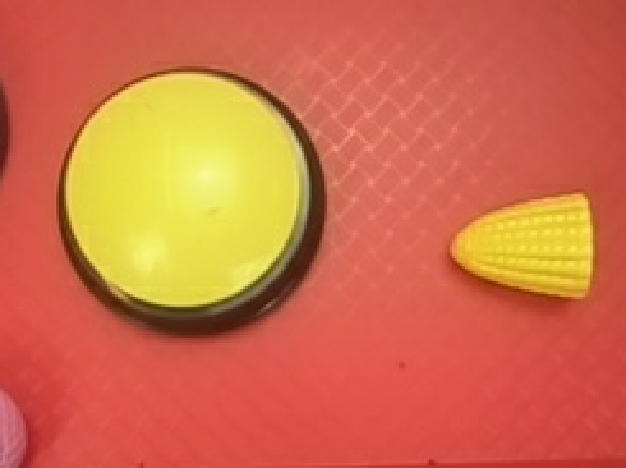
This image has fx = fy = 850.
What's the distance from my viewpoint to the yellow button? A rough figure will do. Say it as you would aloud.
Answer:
twenty-five centimetres
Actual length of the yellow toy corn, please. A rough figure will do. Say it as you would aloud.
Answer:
five centimetres
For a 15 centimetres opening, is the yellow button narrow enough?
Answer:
yep
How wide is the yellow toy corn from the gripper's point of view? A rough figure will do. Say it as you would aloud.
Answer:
three centimetres
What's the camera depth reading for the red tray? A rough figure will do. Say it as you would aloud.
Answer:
twenty-nine centimetres
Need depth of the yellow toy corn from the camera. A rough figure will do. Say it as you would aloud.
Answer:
twenty-seven centimetres
